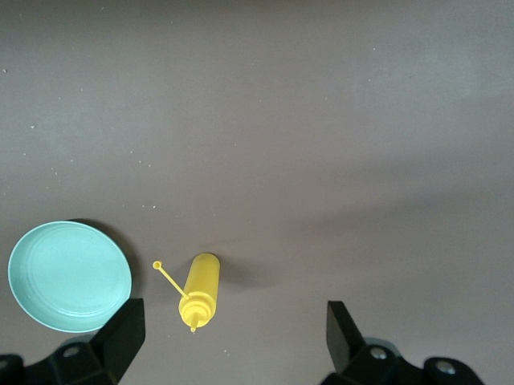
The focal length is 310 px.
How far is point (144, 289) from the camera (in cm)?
54.4
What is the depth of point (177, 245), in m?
0.53
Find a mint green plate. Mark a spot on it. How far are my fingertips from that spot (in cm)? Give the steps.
Where the fingertips would meet: pixel (238, 306), depth ≈ 16.4 cm
Mint green plate: pixel (70, 281), depth ≈ 53.0 cm
Ahead = object depth - fingertip depth = 53.0 - 16.4 = 36.6 cm
Right of the fingertips ≈ -31.4 cm
Down from the fingertips ≈ 9.1 cm
Straight-line distance = √(ahead² + right² + down²) = √(36.6² + (-31.4)² + 9.1²) = 49.1 cm
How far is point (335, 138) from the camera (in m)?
0.50
